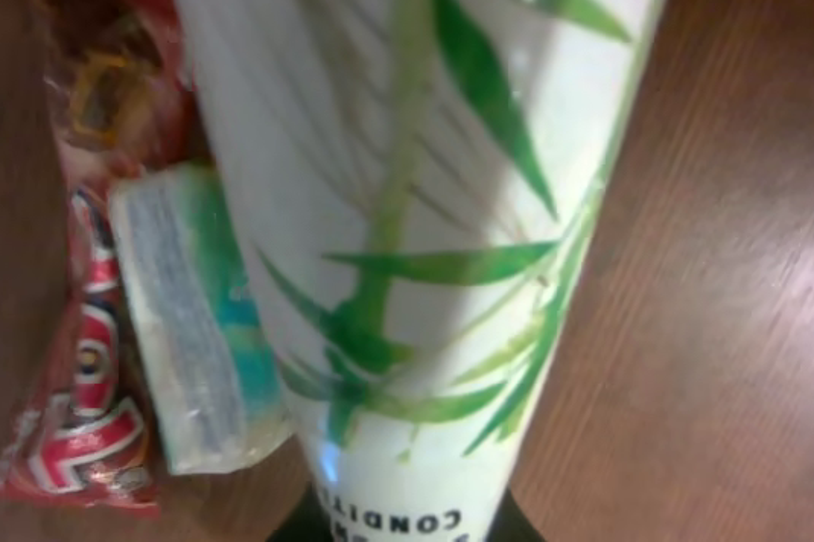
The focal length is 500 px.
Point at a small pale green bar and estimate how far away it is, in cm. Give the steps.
Position in the image: (192, 323)
Edges: (159, 173), (235, 469)
Span in the image = √((235 − 159)² + (469 − 173)²) = 306 px
Actual span ≈ 7.6 cm
Distance from the camera = focal length × actual span ÷ span in the image = 500 × 7.6 ÷ 306 = 12.4 cm
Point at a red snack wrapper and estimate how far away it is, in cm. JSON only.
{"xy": [76, 420], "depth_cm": 13.8}
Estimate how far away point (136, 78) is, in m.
0.14
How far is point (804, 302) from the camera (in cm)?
15.1
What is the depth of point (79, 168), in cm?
14.2
